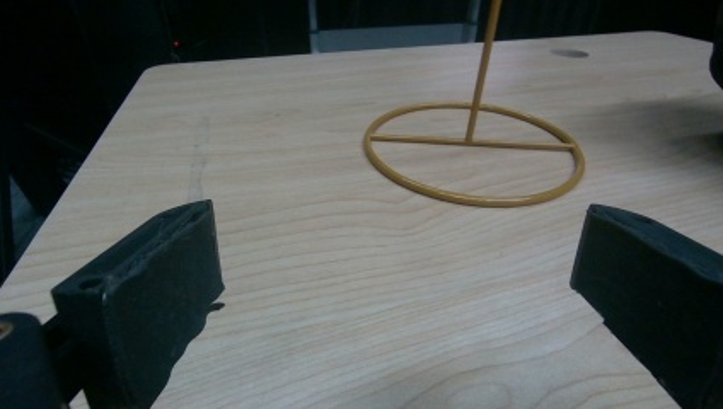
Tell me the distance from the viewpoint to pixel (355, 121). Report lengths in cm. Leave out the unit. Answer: 31.9
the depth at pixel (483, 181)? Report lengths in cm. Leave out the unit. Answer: 24.0
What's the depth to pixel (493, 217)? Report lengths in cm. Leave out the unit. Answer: 20.9
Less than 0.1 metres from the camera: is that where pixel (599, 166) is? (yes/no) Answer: No.
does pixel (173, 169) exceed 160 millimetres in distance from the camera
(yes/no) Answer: Yes.
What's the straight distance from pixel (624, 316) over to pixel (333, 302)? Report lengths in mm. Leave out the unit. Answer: 108
